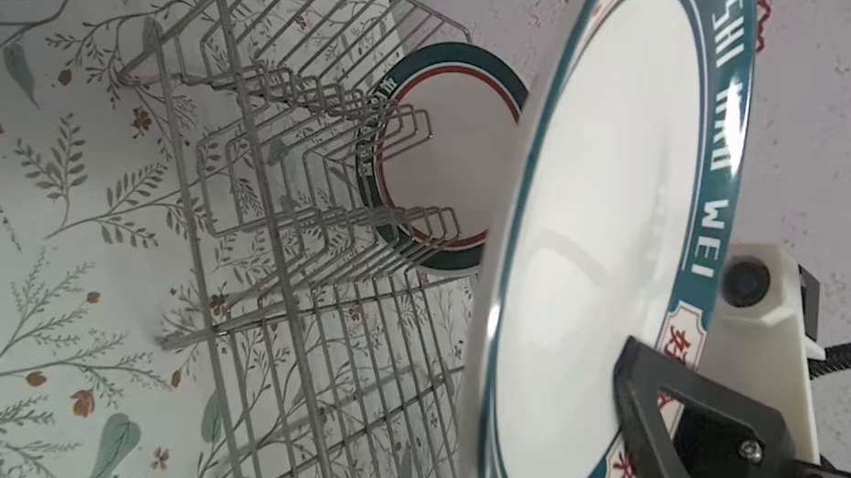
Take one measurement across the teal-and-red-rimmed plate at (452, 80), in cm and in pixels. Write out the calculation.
Actual span ≈ 17.2 cm
Edge pixels: (406, 256), (464, 42)
Span in pixels = sqrt((464 - 406)^2 + (256 - 42)^2) = 222 px
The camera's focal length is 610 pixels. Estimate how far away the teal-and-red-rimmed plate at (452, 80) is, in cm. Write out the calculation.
Distance from the camera = focal length * actual span / span in pixels = 610 * 17.2 / 222 = 47.3 cm
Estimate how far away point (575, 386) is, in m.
0.172
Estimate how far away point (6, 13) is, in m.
0.316
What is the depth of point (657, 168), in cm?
20.1
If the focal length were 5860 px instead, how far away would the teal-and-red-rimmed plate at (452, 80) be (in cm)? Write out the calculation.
Distance from the camera = focal length * actual span / span in pixels = 5860 * 17.2 / 222 = 454.0 cm
